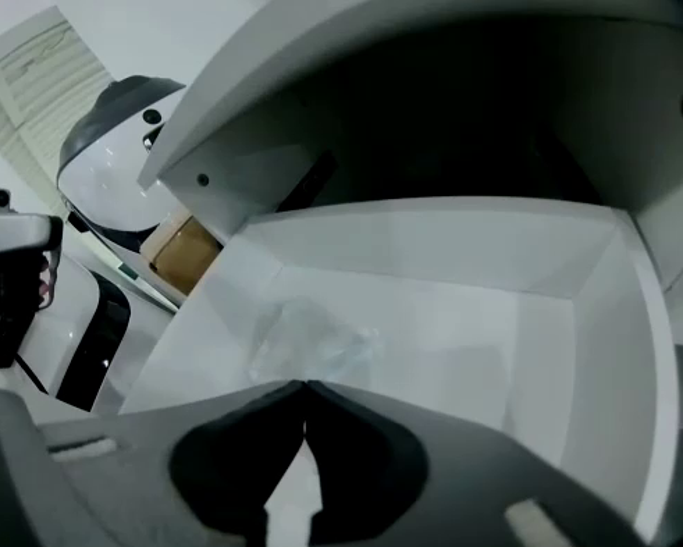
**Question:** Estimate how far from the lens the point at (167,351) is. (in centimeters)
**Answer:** 16.4 cm

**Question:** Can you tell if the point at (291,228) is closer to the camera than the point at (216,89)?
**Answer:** No

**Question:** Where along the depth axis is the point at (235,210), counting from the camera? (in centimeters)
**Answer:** 24.6 cm

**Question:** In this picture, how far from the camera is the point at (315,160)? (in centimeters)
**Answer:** 37.6 cm

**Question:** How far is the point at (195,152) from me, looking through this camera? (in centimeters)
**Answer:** 18.2 cm

